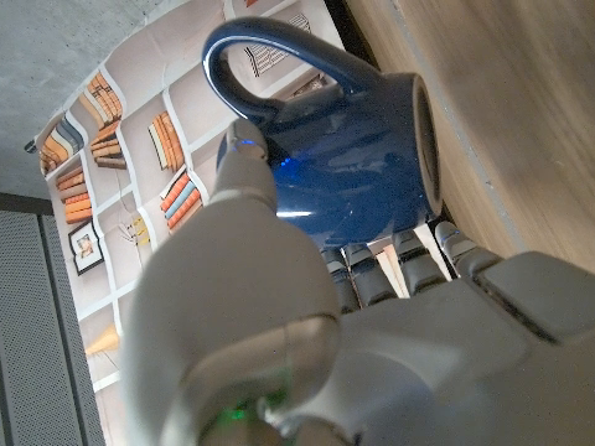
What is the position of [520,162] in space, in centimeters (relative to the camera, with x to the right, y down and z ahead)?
(13.5, -3.4, 15.0)

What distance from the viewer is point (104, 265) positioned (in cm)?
72.2

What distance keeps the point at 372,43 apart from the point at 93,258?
0.757 m

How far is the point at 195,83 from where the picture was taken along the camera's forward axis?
0.654 metres

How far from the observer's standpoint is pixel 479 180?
230 millimetres

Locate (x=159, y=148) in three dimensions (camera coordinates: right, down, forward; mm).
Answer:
(-301, -152, 676)

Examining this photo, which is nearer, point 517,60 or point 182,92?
point 517,60

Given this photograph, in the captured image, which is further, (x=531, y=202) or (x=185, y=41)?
(x=185, y=41)

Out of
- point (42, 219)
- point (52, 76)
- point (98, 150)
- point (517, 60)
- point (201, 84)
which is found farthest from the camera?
point (42, 219)

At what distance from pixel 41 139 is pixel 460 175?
40.27 inches

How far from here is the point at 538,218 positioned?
0.154m

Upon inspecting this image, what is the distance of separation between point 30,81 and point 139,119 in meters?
0.587

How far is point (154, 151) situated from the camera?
683 mm

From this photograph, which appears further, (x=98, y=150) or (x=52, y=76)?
(x=52, y=76)

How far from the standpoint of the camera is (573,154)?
0.105 metres

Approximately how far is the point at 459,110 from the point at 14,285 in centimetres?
167.5

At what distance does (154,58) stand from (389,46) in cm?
61.8

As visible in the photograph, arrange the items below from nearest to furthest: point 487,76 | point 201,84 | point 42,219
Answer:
point 487,76, point 201,84, point 42,219

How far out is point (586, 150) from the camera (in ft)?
0.318

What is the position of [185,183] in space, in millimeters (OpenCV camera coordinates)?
(-236, -76, 642)

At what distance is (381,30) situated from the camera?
0.357m

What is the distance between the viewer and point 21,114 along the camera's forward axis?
1.114 m

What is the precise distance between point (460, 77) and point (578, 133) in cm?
10.5
